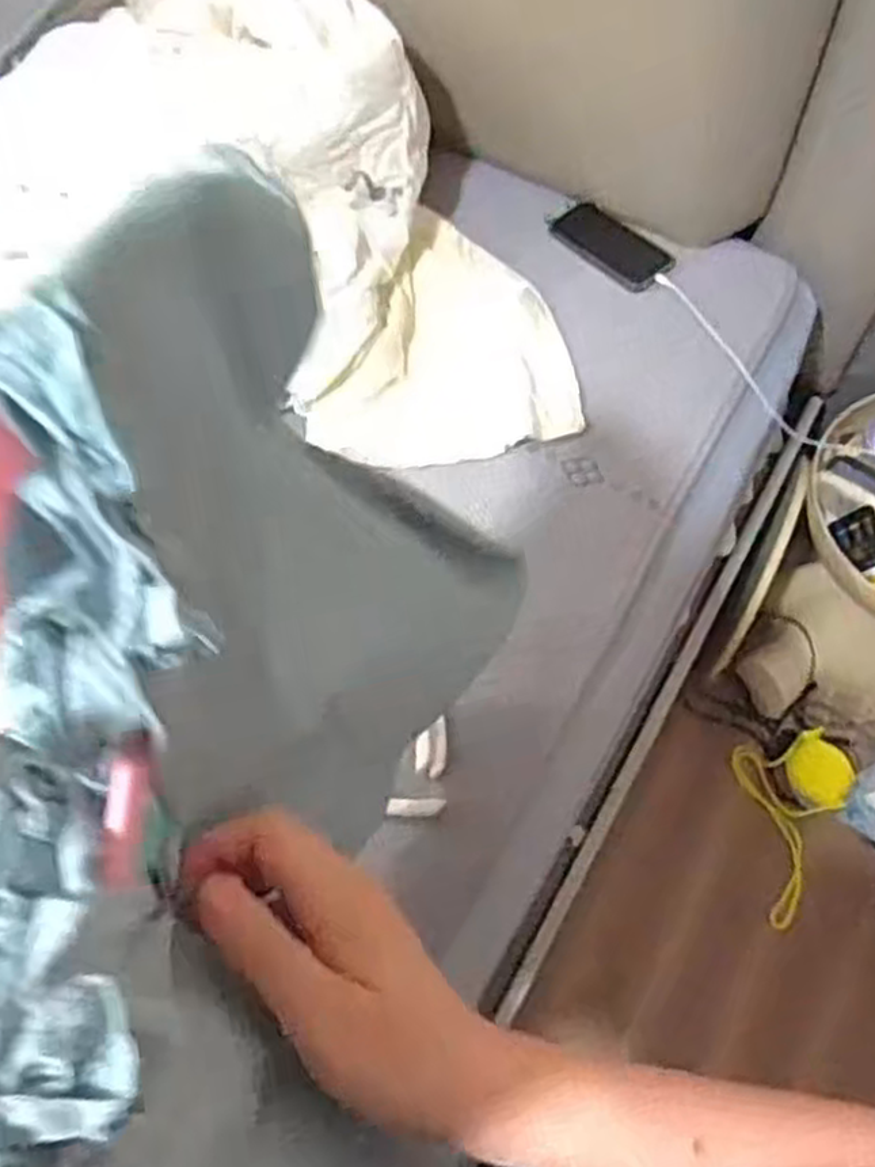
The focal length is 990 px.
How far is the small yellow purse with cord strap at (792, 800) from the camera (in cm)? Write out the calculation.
Opposite edges: (742, 744), (788, 929)
Physical span across the view: about 28.2 cm
Span in pixels = sqrt((788 - 742)^2 + (929 - 744)^2) = 191 px
Distance from the camera = focal length * physical span / span in pixels = 990 * 28.2 / 191 = 146.2 cm
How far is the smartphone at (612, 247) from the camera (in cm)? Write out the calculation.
Opposite edges: (557, 215), (655, 284)
Physical span across the view: about 14.6 cm
Span in pixels = sqrt((655 - 557)^2 + (284 - 215)^2) = 120 px
Distance from the camera = focal length * physical span / span in pixels = 990 * 14.6 / 120 = 120.5 cm
